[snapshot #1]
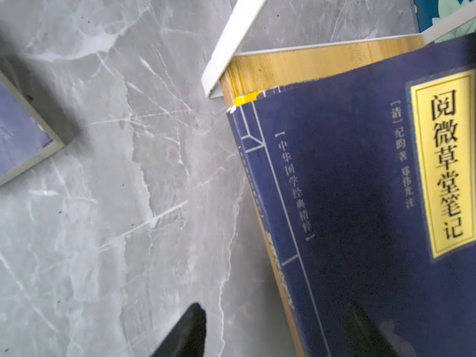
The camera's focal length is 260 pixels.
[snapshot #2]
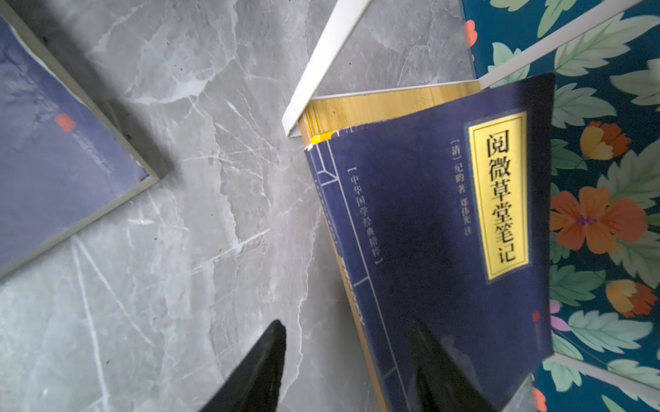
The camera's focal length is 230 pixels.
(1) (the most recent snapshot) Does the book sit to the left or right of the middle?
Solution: right
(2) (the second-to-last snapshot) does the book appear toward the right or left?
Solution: right
